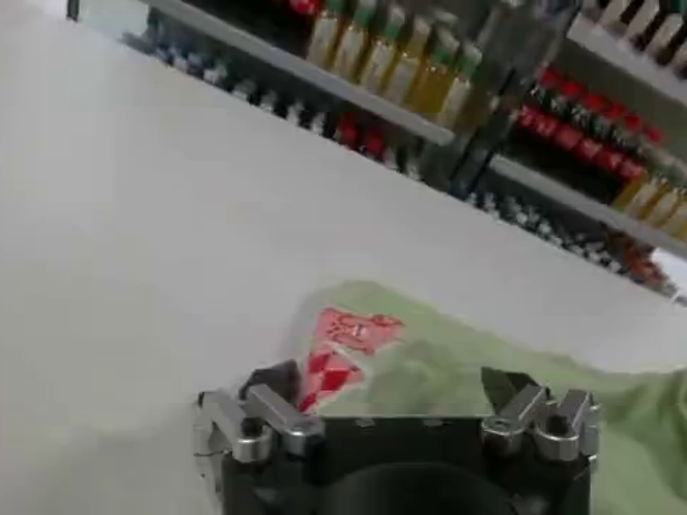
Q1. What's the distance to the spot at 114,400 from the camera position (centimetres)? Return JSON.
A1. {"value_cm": 17.9}

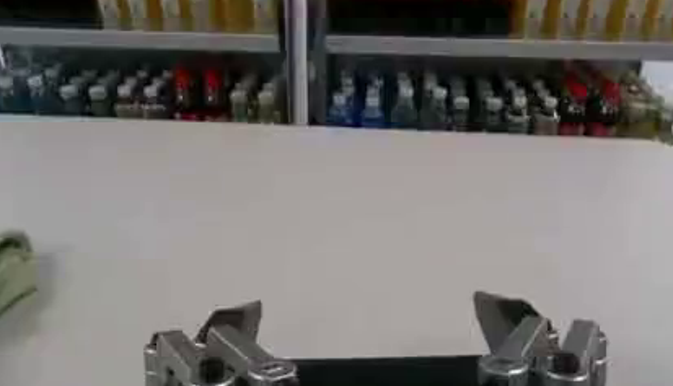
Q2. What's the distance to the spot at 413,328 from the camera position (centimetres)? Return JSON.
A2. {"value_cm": 34.0}

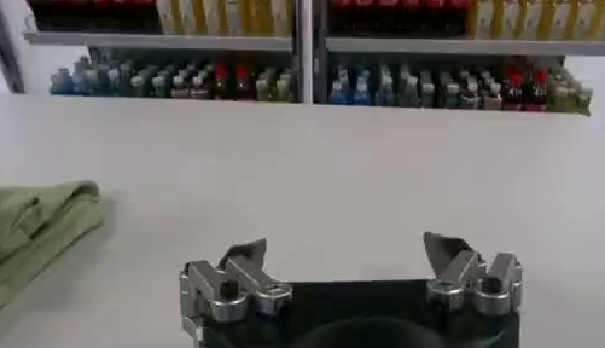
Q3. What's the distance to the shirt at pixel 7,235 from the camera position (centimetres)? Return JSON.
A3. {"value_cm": 33.7}

